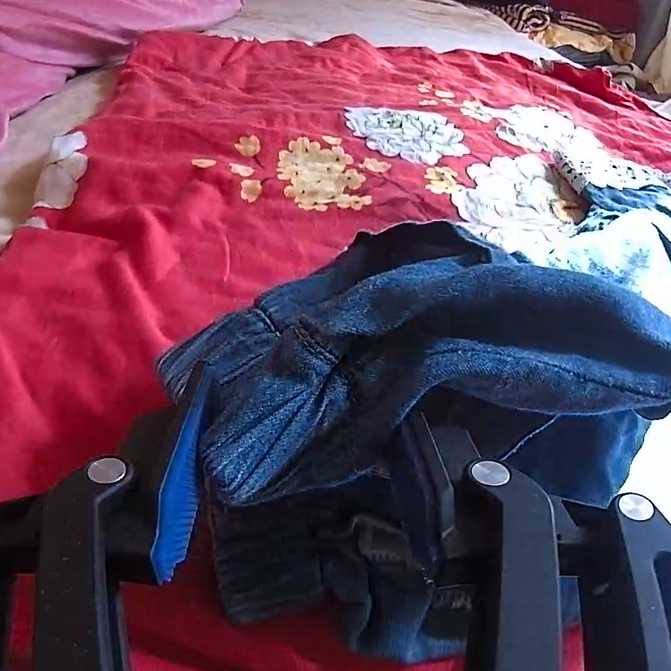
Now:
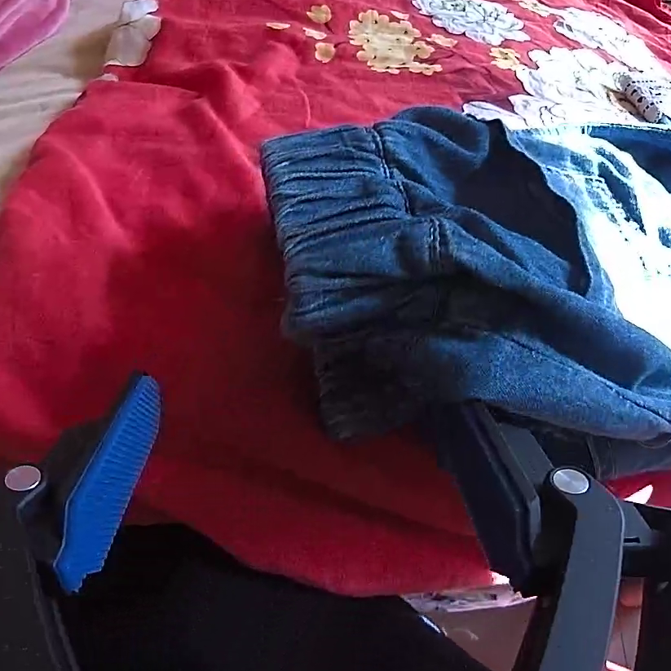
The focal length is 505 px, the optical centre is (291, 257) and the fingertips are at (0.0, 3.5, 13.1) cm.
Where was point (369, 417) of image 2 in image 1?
[272, 601]
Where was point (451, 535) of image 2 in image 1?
out of view
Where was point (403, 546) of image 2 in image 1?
out of view
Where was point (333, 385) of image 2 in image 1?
[232, 574]
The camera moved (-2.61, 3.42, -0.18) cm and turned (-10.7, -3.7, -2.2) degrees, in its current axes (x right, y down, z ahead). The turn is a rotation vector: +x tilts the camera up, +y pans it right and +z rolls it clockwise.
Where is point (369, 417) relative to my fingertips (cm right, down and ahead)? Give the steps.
Match in image 1: (272, 601)
Lens distortion: too large to triangulate
Depth by eye ≈ 13.5 cm
Right of the camera ≈ 2.2 cm
Down from the camera ≈ 4.5 cm
From the fingertips = (right, down, depth) - fingertips = (2.2, 4.5, 13.5) - (0.0, 3.5, 13.1) = (2.2, 1.0, 0.4) cm
Between the fingers? maybe
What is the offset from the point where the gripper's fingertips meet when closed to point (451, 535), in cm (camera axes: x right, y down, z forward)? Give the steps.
Match in image 1: out of view, so can't triangulate
Depth by eye ≈ 14.6 cm
Right of the camera ≈ 5.4 cm
Down from the camera ≈ 9.4 cm
From the fingertips = (right, down, depth) - fingertips = (5.4, 9.4, 14.6) - (0.0, 3.5, 13.1) = (5.4, 5.9, 1.5) cm
Between the fingers? no
